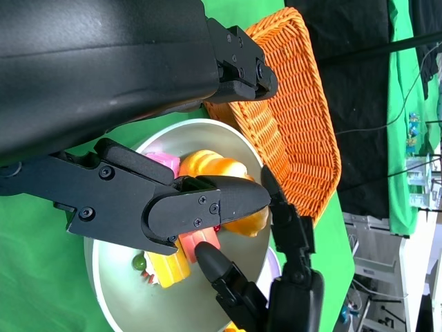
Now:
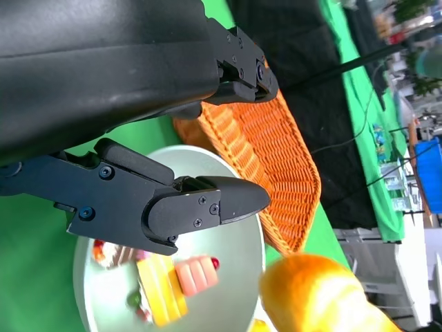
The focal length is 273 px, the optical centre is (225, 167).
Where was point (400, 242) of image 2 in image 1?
[408, 237]
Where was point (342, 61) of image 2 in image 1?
[393, 38]
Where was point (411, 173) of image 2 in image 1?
[437, 169]
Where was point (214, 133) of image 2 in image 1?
[240, 110]
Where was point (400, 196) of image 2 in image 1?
[420, 192]
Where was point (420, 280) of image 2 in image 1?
[418, 274]
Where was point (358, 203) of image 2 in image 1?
[374, 192]
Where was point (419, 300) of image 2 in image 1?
[412, 292]
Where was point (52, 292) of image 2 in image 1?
[64, 244]
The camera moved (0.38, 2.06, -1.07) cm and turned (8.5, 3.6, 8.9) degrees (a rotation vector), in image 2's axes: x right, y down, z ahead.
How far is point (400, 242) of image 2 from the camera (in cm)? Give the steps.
In image 1: (408, 237)
Lens distortion: small
Corrected for the turn = (408, 237) rotated by (-8.5, -3.6, -8.9) degrees = (403, 250)
Parallax in y = 250 - 242 = 8 px, too small to triangulate
Estimated depth ≈ 97.3 cm
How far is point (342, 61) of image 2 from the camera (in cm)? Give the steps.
In image 1: (393, 38)
Lens distortion: small
Corrected for the turn = (393, 38) rotated by (-8.5, -3.6, -8.9) degrees = (344, 67)
Parallax in y = 67 - 61 = 6 px, too small to triangulate
Estimated depth ≈ 76.4 cm
